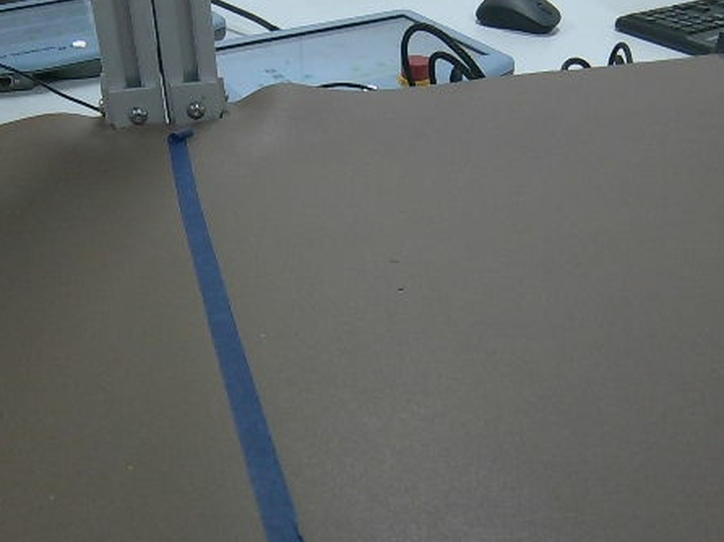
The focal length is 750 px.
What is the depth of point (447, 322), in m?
0.290
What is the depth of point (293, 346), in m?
0.278
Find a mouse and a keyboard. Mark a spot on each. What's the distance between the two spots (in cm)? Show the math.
Mouse: at (512, 8), depth ≈ 91.6 cm
Keyboard: at (689, 28), depth ≈ 87.5 cm
Difference across the image ≈ 20.0 cm
Depth difference = 91.6 - 87.5 = 4.1 cm
Straight-line distance = √(difference across the image² + depth difference²) = √(20.0² + 4.1²) = 20.4 cm
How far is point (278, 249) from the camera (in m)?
0.333
